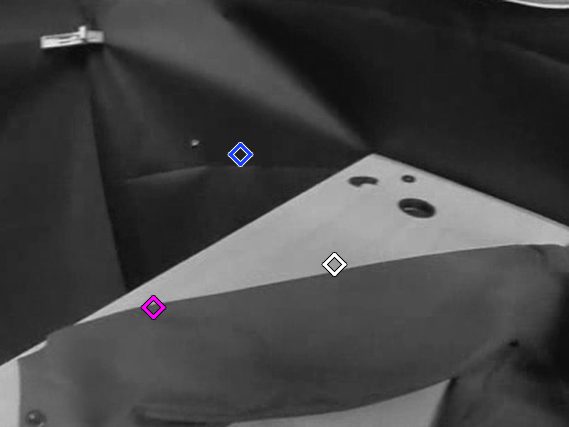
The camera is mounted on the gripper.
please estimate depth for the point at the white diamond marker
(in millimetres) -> Approx. 439 mm.
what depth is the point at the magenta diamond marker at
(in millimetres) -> Approx. 368 mm.
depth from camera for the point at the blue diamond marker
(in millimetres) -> Approx. 730 mm.
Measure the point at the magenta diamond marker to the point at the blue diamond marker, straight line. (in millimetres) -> Approx. 419 mm.
